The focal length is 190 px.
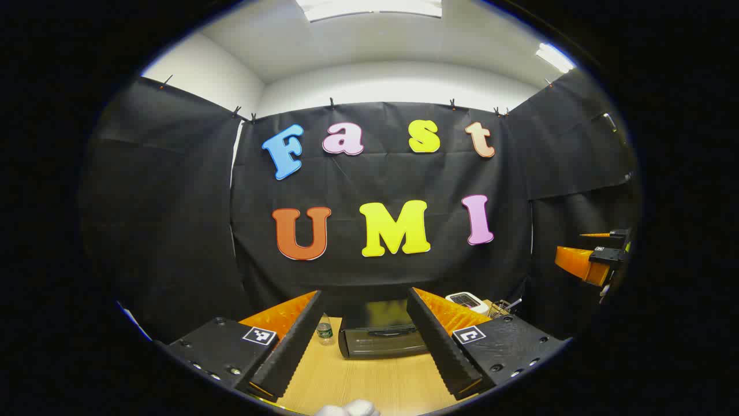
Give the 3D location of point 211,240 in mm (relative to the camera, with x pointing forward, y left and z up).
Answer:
(632, 740, -149)

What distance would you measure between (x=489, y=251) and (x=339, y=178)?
0.924 meters

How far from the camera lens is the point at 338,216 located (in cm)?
88.5

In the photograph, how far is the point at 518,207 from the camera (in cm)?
83.5

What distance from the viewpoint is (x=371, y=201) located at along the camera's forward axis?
903 millimetres

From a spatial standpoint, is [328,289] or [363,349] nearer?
[363,349]

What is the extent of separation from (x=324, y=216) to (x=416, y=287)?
0.606m

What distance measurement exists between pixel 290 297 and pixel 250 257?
0.318 metres

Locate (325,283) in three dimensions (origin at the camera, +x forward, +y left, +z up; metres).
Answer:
(0.828, 0.206, -0.399)

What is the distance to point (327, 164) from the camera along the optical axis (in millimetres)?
908

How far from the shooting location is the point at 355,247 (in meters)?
0.865

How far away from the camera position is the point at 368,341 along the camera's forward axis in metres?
0.410

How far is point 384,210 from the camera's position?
0.898m

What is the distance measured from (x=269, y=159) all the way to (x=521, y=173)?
1554mm

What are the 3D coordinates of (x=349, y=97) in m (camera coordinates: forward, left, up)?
(0.983, 0.115, 0.849)

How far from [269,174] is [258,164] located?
10.2cm

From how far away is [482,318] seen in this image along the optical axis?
0.250 ft

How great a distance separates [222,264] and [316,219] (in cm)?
57.2

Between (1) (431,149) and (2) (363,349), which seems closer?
(2) (363,349)

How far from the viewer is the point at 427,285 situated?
81.8cm

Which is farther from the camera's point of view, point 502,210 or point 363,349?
point 502,210
